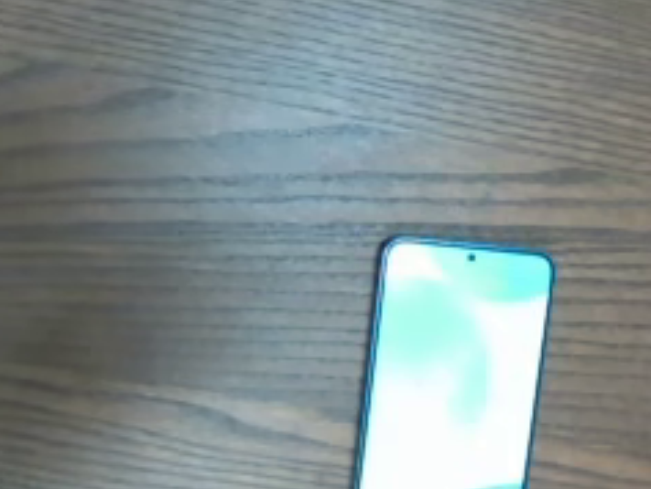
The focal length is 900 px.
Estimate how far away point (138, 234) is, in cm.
36.1
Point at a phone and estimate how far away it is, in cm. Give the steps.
Position in the image: (465, 295)
Edge pixels: (364, 416), (530, 436)
Span in pixels = √((530 − 364)² + (436 − 416)²) = 167 px
Real span ≈ 7.3 cm
Depth = focal length × real span ÷ span in pixels = 900 × 7.3 ÷ 167 = 39.3 cm
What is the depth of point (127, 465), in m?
0.369
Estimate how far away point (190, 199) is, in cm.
36.2
